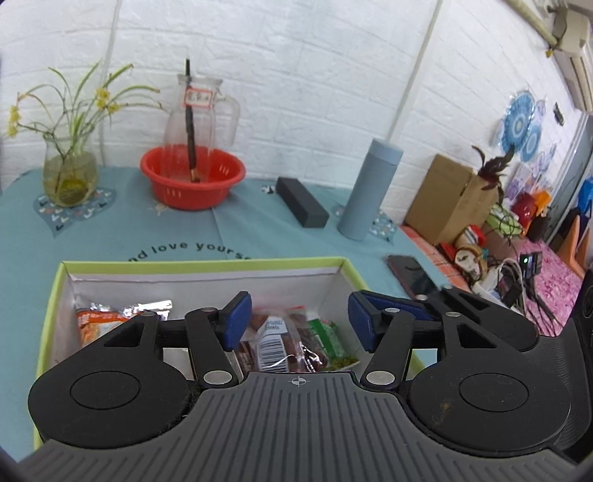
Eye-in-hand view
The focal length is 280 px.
Operator: Length of the straight line joining point (359, 354) and point (246, 139)? Use cm.
Robot: 47.0 centimetres
Operator: Could you estimate how much farther point (517, 169) is from the camera than point (359, 354)? Use cm.
Robot: 77.8 centimetres
Operator: I need to know which is nearer the camera, point (111, 169) or point (343, 359).
Robot: point (343, 359)
Operator: Work out whether point (190, 97) or point (497, 43) is the more distant one.
Robot: point (497, 43)
Operator: Find the distance between point (343, 359) and point (517, 169). Use cm.
Robot: 135.0 centimetres
Operator: Compute the depth of point (246, 139) in camera coordinates. Use cm.
Robot: 55.1 centimetres
Operator: How distant is point (497, 43) from point (190, 97)? Use cm.
Robot: 93.8 centimetres
